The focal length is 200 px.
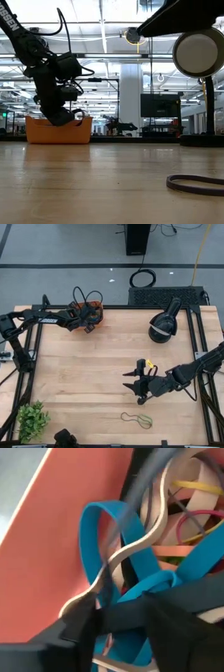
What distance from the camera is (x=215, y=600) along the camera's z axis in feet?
0.271

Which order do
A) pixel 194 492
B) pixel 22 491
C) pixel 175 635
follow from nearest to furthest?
pixel 175 635 < pixel 194 492 < pixel 22 491

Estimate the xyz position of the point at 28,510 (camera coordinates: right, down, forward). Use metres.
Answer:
(-0.048, -0.029, 0.112)

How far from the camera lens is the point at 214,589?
0.083 m

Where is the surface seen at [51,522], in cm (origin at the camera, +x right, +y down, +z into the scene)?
(-3.9, -2.3, 12.5)

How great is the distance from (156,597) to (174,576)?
0.016 metres

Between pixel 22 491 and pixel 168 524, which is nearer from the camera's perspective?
pixel 168 524

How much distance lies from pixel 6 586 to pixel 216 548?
124 mm

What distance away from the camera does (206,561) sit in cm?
10.5

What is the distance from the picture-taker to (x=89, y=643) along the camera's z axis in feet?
0.252

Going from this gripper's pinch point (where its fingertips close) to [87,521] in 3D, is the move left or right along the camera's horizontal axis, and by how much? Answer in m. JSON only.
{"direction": "left", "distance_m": 0.020}

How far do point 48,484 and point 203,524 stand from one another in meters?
0.093

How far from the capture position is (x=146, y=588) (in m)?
0.106

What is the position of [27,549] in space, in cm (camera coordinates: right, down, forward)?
(-5.3, -0.6, 12.3)

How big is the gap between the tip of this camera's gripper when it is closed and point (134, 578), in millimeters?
22

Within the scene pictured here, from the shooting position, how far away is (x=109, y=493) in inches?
5.63

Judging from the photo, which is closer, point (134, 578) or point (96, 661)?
point (96, 661)

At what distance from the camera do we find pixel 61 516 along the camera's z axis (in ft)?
0.419

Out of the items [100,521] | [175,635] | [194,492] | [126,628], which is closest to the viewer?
[175,635]

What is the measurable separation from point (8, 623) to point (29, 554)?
5.2 centimetres

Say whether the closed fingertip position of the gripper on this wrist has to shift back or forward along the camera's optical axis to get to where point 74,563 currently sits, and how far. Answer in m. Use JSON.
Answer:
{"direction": "forward", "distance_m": 0.046}

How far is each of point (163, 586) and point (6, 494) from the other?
75.01 inches

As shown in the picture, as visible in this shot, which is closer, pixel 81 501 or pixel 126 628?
pixel 126 628

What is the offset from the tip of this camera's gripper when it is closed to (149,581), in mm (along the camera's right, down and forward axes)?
(17, -9, -3)

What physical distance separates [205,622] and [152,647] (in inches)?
1.20

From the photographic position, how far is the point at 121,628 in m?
0.098

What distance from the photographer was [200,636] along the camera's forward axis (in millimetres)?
61
